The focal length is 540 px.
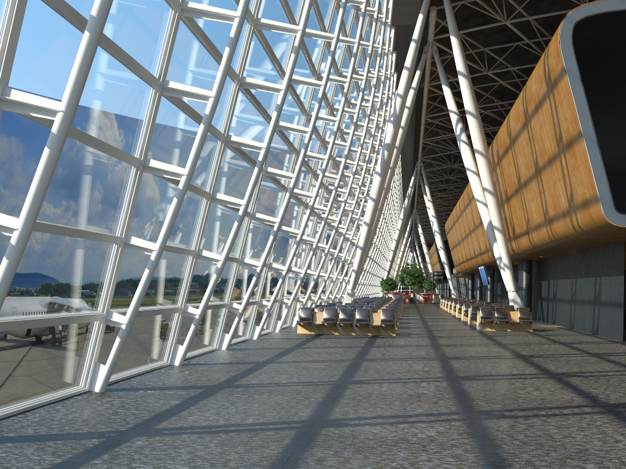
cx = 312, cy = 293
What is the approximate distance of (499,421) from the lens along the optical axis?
20.3 ft

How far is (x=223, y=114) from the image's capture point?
9.98m

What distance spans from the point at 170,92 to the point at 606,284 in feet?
51.1

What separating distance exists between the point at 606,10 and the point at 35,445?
14879 millimetres

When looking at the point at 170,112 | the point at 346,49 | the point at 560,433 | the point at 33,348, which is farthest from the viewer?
the point at 346,49

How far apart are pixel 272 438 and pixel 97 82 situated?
4.56 metres

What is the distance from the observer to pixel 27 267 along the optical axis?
5999 mm

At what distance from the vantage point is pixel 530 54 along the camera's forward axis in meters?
36.9

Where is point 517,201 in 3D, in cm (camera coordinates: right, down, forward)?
(795, -357, 2096)

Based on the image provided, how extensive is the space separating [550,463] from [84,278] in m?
5.86

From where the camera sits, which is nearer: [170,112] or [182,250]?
[170,112]

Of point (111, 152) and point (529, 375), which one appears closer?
point (111, 152)

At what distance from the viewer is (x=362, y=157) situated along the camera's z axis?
2843 cm

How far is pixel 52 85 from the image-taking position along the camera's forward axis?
18.5 ft

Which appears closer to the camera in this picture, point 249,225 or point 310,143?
point 249,225

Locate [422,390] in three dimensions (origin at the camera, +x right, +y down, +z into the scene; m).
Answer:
(1.64, 1.46, 8.06)

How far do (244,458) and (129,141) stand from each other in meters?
4.71

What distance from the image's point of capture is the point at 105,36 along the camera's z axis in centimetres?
612

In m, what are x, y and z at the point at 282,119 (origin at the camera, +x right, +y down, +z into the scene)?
(-0.77, -4.34, 13.47)

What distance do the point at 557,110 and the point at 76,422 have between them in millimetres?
13783

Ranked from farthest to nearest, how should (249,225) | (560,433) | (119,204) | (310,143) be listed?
(310,143) → (249,225) → (119,204) → (560,433)

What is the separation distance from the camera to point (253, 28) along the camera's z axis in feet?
33.1

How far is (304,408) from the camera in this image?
267 inches
